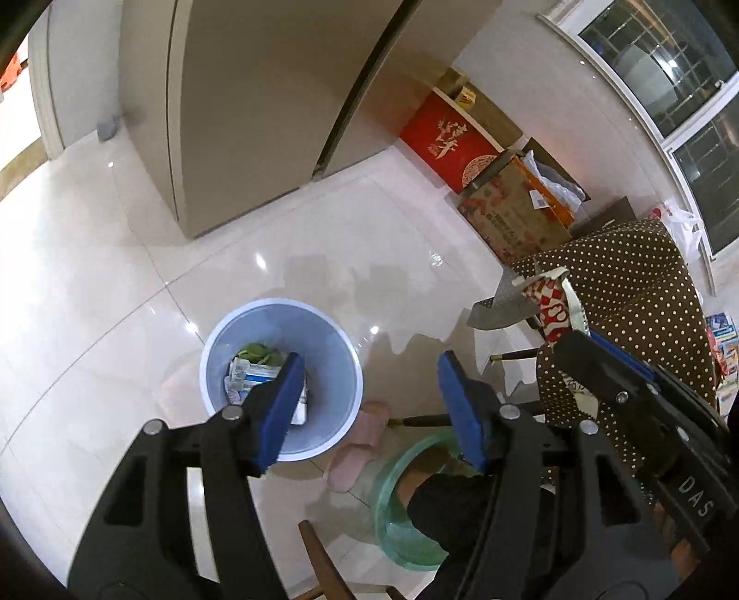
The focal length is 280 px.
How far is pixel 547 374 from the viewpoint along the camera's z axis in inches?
10.46

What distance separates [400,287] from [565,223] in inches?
28.45

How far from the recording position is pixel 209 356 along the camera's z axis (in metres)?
0.331

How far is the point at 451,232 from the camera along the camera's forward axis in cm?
106.9

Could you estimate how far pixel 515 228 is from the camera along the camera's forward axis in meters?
1.027

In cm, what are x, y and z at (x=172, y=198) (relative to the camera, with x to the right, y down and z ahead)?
(-46.2, -20.6, 52.1)

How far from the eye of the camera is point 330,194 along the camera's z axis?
2.852ft

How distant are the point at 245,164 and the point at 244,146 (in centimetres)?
5.6

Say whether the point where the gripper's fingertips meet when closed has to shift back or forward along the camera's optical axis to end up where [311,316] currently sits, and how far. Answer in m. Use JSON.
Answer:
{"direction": "forward", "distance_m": 0.305}

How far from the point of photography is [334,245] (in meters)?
0.798

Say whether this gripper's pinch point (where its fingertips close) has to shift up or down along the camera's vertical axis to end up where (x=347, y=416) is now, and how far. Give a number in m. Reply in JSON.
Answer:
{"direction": "down", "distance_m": 0.158}

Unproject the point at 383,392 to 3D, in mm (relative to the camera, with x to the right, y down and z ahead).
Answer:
(32, 266, 690)

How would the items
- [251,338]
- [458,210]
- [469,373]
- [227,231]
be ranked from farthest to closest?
[458,210], [469,373], [227,231], [251,338]

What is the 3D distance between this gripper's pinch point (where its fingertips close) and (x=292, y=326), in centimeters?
37.3

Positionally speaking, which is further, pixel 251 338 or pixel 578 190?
pixel 578 190

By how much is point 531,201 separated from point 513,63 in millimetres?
651

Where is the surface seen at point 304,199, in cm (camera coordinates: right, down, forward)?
(-20.1, -26.6, 81.6)

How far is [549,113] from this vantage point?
2.885ft

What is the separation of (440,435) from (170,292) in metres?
0.688

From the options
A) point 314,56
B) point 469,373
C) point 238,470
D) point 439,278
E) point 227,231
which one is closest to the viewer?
point 238,470

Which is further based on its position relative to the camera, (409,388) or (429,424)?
(409,388)

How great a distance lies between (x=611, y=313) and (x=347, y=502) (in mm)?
647

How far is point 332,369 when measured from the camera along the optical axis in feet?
1.584

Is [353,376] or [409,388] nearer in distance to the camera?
[353,376]

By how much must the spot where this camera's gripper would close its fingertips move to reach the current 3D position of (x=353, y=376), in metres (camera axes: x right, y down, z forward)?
(-0.026, 0.102, 0.293)

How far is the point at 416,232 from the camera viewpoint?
977 mm

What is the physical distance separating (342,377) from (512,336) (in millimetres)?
812
